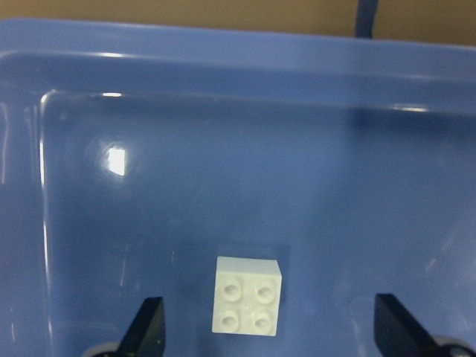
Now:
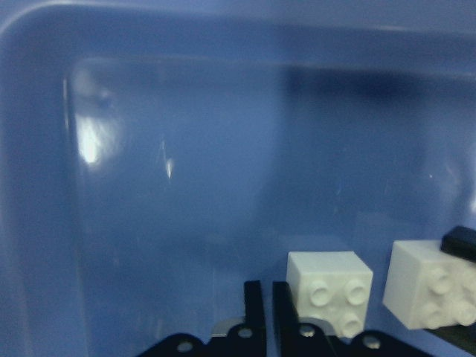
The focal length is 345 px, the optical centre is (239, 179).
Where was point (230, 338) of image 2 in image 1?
on the gripper
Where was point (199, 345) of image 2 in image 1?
on the gripper
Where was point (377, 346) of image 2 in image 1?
on the gripper
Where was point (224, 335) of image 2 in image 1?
on the gripper
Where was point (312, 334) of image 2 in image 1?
on the gripper
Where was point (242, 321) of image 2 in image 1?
on the gripper
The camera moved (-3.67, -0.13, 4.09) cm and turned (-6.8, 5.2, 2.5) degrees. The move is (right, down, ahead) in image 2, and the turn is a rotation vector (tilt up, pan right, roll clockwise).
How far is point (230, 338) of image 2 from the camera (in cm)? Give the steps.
Match in image 1: it moves with the camera, so can't triangulate
Depth ≈ 11.1 cm
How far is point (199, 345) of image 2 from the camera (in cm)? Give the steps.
Match in image 1: it moves with the camera, so can't triangulate
Depth ≈ 10.7 cm
